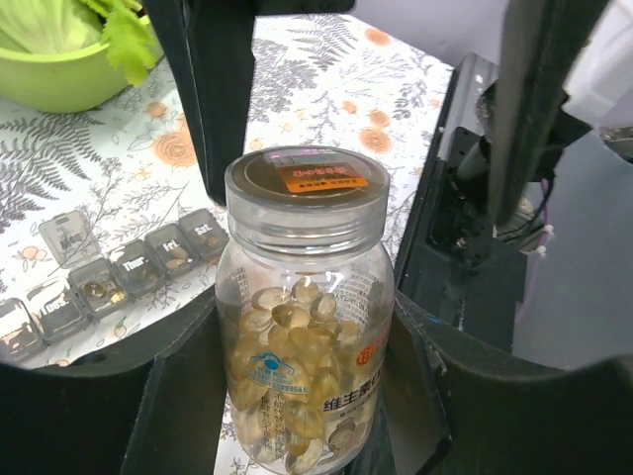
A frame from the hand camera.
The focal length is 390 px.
What's the depth to point column 474, row 278, in millimetres? Roughly is fine.
=> 388 mm
Compare the depth of point column 469, row 233 and point column 463, row 64; which is closer to the camera?
=> Point column 469, row 233
Depth-wise, which is further back, point column 568, row 92 or point column 383, row 159?
=> Point column 383, row 159
Quick one: point column 420, row 424 or point column 555, row 308, which is farther out from the camera?
=> Point column 555, row 308
Could you work out the distance between point column 555, row 308 and point column 463, row 64, in millimetres? Roughly is fine.
=> 393 mm
